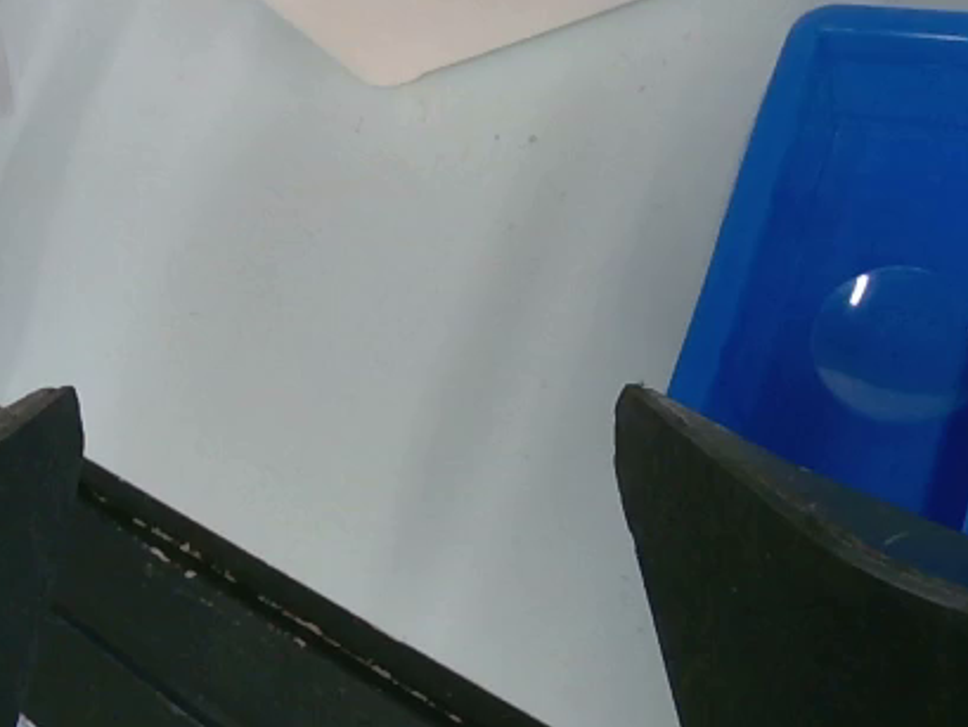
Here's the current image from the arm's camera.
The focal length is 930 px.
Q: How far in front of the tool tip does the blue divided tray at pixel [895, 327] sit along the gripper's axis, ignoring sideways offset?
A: 5.3 in
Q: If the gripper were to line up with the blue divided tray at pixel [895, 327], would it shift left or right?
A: right
